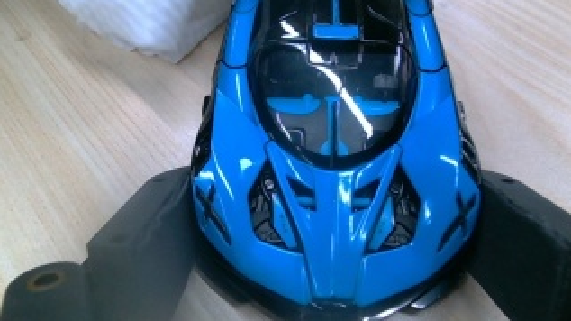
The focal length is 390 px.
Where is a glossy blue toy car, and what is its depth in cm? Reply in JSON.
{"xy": [334, 165], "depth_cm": 7.8}
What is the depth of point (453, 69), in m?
0.136
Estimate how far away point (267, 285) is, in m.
0.074
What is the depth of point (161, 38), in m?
0.126
